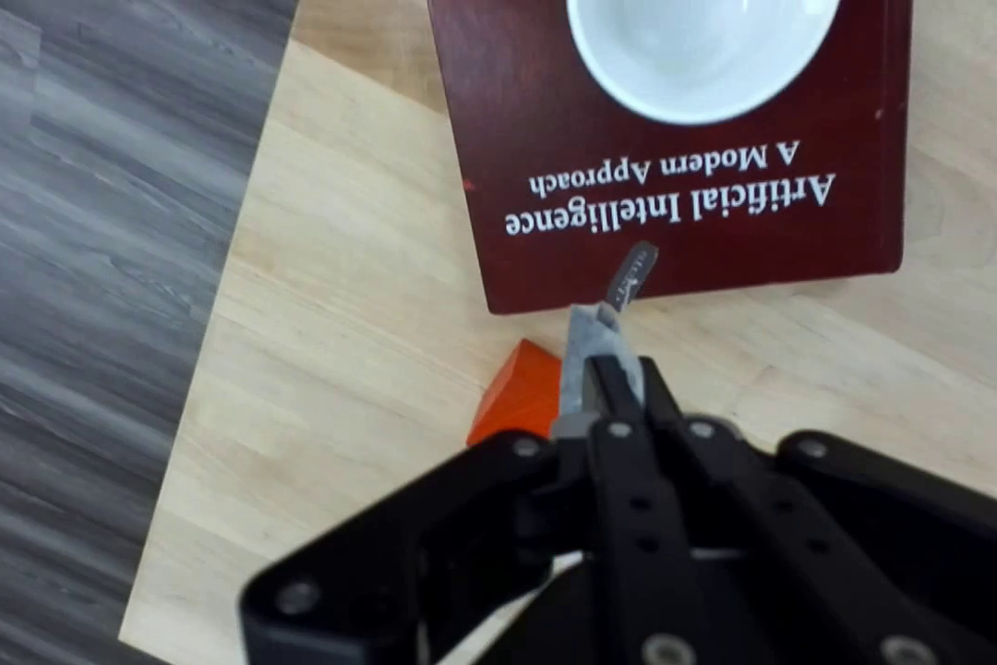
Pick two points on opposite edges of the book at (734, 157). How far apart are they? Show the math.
Actual size ≈ 19.6 cm
Edges: (458, 157), (905, 157)
Apparent size = 905 - 458 = 447 px
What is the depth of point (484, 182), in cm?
32.3
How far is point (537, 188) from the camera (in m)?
0.32
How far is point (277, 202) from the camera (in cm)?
38.2
